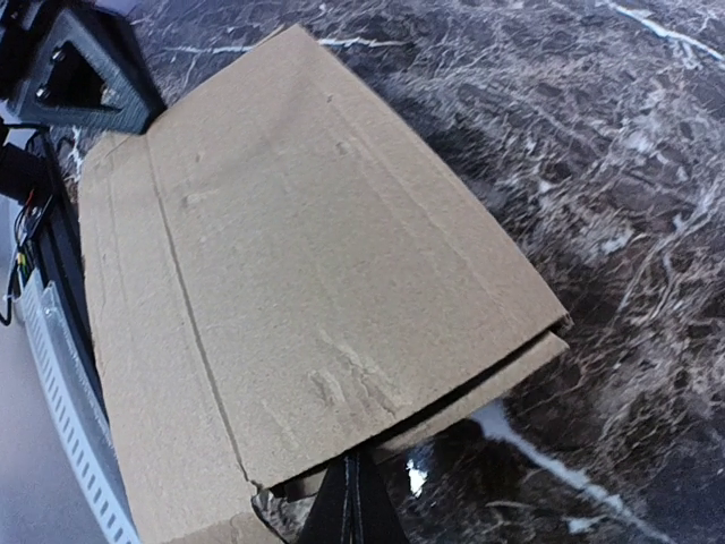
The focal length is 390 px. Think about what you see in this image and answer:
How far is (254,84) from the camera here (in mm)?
148

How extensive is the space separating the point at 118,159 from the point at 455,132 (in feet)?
0.534

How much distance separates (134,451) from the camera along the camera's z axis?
100mm

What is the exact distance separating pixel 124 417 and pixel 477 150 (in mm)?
174

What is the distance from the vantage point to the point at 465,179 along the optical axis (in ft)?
0.524

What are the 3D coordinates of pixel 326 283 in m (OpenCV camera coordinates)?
(-0.007, 0.003, 0.102)

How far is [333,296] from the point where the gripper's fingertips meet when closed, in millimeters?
47

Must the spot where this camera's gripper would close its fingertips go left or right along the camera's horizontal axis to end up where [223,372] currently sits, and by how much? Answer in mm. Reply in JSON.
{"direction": "left", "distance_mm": 36}

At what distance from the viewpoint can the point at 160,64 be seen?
31.4 cm

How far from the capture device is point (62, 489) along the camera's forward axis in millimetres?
218

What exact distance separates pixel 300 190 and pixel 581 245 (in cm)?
10.7

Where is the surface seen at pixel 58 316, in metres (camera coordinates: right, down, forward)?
(-0.250, 0.037, 0.264)

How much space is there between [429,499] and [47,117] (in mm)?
248

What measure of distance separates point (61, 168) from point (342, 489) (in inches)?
18.63

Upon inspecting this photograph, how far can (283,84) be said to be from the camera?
142mm

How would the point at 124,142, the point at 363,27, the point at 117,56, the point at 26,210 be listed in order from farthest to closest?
the point at 26,210, the point at 363,27, the point at 124,142, the point at 117,56

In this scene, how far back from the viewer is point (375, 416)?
8.6 cm

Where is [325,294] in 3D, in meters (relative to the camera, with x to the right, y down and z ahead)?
(-0.007, 0.005, 0.101)

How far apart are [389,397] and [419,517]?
8.1cm

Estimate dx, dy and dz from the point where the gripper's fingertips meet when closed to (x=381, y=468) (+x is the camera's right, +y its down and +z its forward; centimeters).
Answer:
(1.1, 2.6, 4.7)

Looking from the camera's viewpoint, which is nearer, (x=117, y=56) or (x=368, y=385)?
(x=368, y=385)

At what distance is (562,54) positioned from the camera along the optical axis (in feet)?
0.508

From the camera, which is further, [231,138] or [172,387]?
[231,138]

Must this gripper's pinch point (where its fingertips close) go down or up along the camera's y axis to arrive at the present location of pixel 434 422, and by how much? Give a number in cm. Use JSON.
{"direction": "up", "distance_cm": 1.7}

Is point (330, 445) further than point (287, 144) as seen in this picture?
No

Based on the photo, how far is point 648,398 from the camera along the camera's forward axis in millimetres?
108

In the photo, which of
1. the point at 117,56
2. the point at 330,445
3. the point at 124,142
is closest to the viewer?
the point at 330,445
